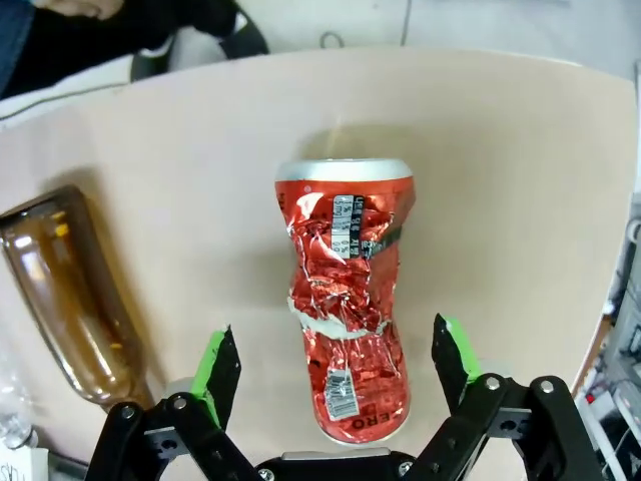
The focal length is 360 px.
the depth at the surface at (x=516, y=319)? [millimetres] No need to be exact. Leave out the unit. 187
Under 200mm from the camera, the surface at (x=71, y=276)? Return a boolean. True
What's the range from the camera to the red can at (x=346, y=302)? [millimetres] No need to be exact. Leave out the unit. 130
depth check: the surface at (x=579, y=290) beyond the surface at (x=134, y=128)? Return a boolean. True
Estimate the distance between the camera and the surface at (x=358, y=386). [millimetres] No need to be exact. Leave out the unit. 148
